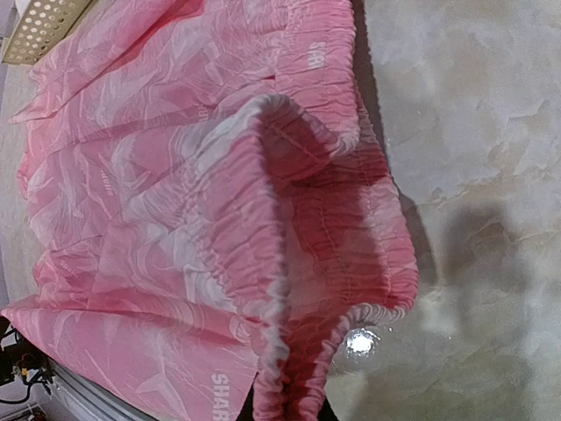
camera depth of the spot at pixel x=187, y=74: 19.2 centimeters
the spot at pixel x=186, y=233 distance from viewpoint: 19.2 centimeters
real distance the spot at pixel x=457, y=27 to the spot at pixel x=312, y=129: 10.8 centimeters
the spot at pixel x=359, y=177 depth (from camera): 14.2 centimeters
